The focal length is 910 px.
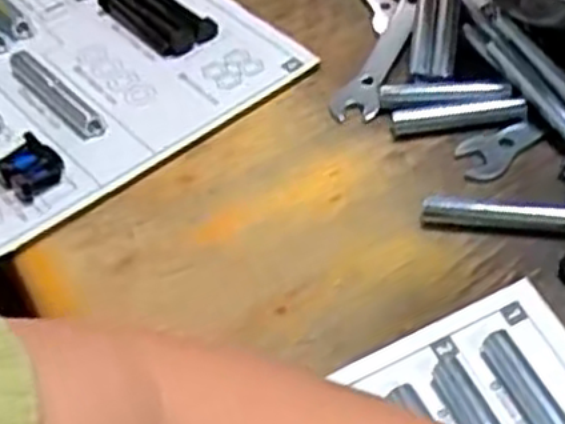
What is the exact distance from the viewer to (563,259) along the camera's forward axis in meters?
0.491

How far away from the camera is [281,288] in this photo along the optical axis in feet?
1.699

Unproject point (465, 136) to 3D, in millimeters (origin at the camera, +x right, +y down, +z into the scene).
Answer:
(117, -49, 573)

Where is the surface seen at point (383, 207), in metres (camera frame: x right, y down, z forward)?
(0.061, -0.003, 0.553)

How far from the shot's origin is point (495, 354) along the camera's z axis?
0.454 meters

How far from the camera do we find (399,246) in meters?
0.530

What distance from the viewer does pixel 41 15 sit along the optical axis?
724 millimetres

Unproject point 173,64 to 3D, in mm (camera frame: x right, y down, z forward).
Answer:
(-73, -102, 658)

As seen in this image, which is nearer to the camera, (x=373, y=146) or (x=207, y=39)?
(x=373, y=146)

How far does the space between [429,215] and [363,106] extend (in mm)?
112

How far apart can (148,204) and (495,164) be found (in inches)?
8.41

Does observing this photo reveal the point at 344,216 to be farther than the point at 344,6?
No

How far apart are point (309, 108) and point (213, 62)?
0.265 feet

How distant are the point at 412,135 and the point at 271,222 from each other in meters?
0.109

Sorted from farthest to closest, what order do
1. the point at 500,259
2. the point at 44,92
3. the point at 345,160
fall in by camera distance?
1. the point at 44,92
2. the point at 345,160
3. the point at 500,259

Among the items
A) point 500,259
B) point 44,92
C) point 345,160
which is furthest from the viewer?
point 44,92

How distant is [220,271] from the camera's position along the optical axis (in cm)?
53.5

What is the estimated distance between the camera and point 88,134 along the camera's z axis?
0.623 metres

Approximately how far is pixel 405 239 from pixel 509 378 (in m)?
0.117

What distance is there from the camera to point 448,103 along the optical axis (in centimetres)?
58.7

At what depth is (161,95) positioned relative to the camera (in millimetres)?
641

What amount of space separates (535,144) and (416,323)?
0.517 ft

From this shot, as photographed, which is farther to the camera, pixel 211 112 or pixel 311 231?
pixel 211 112
